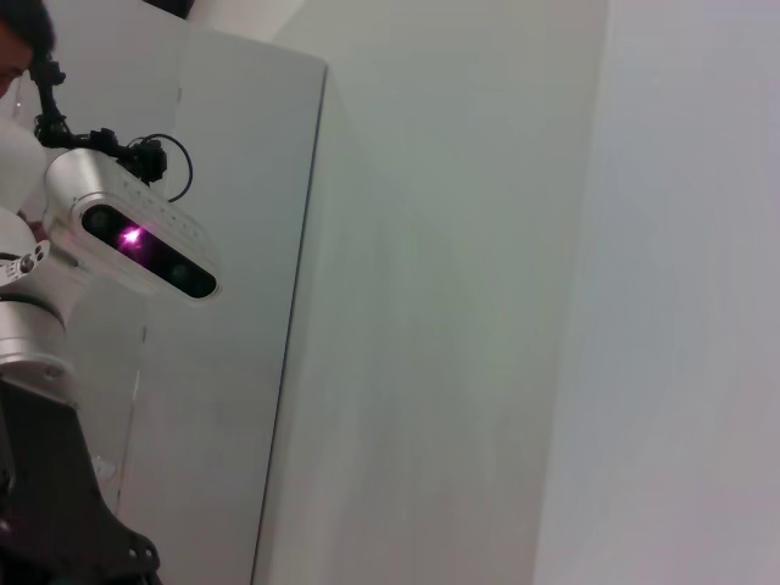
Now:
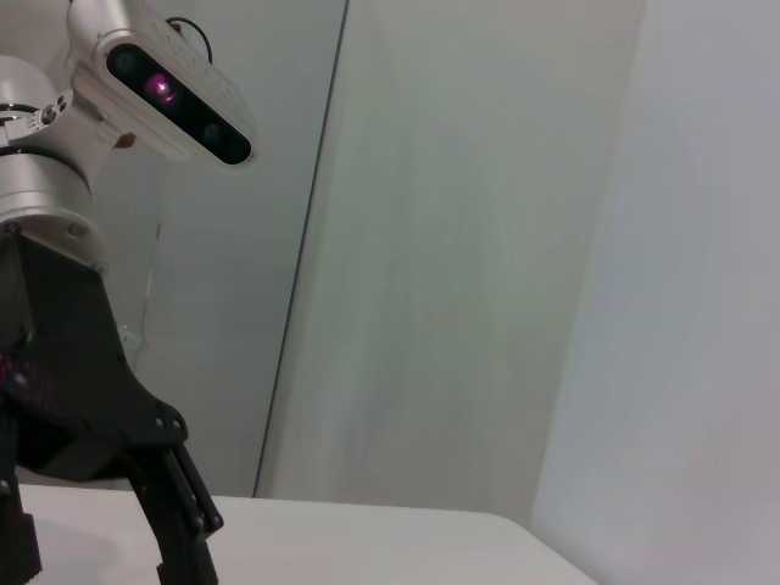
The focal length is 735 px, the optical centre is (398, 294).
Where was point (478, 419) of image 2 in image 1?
[469, 508]
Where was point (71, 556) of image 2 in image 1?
out of view
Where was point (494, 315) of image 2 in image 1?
[478, 400]
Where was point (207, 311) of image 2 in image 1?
[195, 410]
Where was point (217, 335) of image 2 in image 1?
[205, 434]
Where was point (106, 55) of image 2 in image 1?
[81, 215]
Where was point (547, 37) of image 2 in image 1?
[509, 133]
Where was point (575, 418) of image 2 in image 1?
[560, 504]
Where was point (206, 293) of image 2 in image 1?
[193, 391]
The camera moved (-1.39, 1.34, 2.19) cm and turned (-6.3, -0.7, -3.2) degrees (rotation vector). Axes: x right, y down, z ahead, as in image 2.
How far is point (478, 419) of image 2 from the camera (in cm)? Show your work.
Match in image 1: (469, 508)
Lens distortion: small
Corrected for the turn = (469, 508) rotated by (6.3, 0.7, 3.2) degrees = (467, 427)
Parallax in x = 467 - 478 = -11 px
Pixels from centre = 467 - 398 = 69 px
Depth = (focal length * move right - pixels from centre * move ahead) / parallax = (735 * (-1.39) - 69 * 2.19) / (-11) = (-1021.65 - 151.11) / (-11) = -1172.76 / (-11) = 106.6 cm
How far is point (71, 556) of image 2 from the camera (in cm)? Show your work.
Match in image 1: out of view, so can't triangulate
Estimated depth: about 49.4 cm
